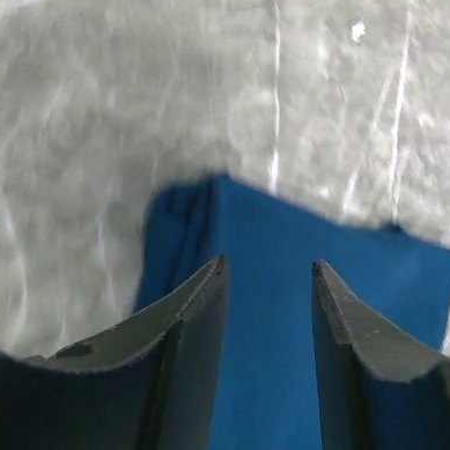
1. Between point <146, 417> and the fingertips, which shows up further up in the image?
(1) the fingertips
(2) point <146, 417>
(1) the fingertips
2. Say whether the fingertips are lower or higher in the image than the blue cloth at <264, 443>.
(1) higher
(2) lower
(1) higher
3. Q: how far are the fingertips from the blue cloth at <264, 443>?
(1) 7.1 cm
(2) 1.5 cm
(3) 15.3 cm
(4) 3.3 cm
(3) 15.3 cm
